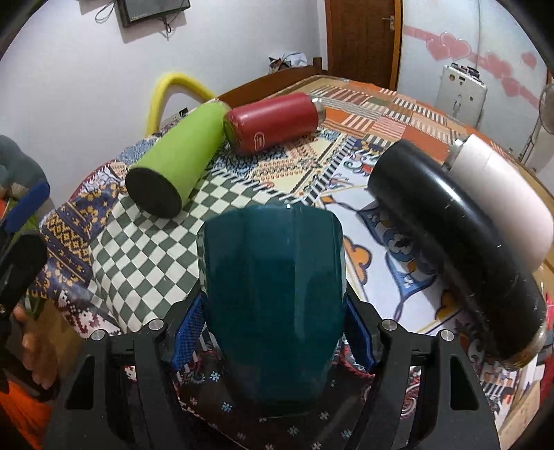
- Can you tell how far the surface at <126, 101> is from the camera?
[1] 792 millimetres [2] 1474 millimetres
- 1
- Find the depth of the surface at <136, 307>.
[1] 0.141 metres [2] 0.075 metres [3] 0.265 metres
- 1
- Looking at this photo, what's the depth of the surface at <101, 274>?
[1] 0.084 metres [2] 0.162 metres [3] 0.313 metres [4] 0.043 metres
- 2
